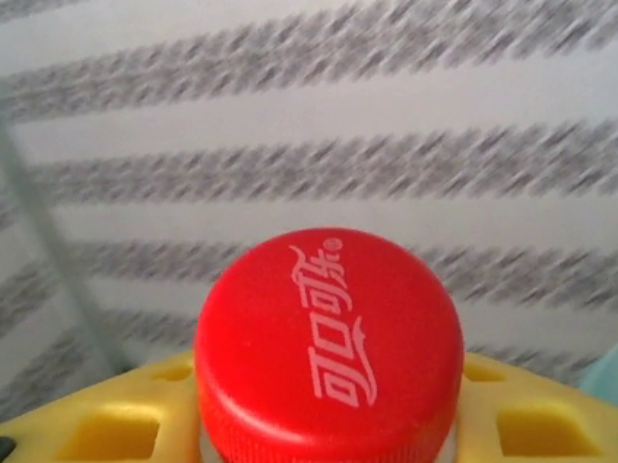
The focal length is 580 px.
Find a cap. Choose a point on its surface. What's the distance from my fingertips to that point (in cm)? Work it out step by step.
Where the fingertips would meet: at (330, 376), depth ~ 9.3 cm
Cap: at (330, 335), depth ~ 7.0 cm
Forward = object depth - fingertip depth = 7.0 - 9.3 = -2.3 cm
Right of the fingertips ~ 0.0 cm
Down from the fingertips ~ -1.4 cm
Distance = sqrt(forward**2 + right**2 + down**2) = sqrt((-2.3)**2 + 0.0**2 + (-1.4)**2) = 2.7 cm
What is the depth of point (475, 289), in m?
0.623
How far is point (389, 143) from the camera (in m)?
0.583
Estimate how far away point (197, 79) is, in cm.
64.4
